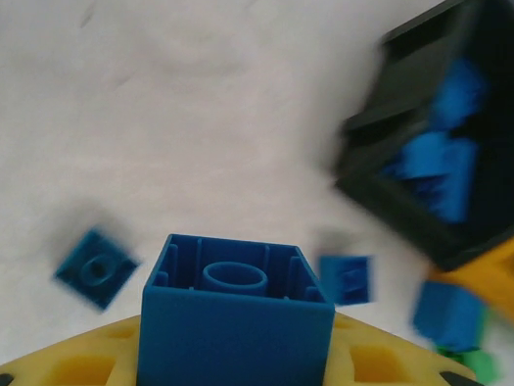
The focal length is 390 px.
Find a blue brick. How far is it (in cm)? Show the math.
Pixel: (237, 319)
Edges: (141, 326), (329, 341)
Apparent size = √((329 - 141)² + (341 - 326)²) = 189 px
Real size ≈ 3.1 cm
Distance from the camera = focal length × real size / apparent size = 390 × 3.1 / 189 = 6.4 cm
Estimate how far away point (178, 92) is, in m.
0.245
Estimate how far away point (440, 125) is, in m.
0.291
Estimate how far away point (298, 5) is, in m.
0.289
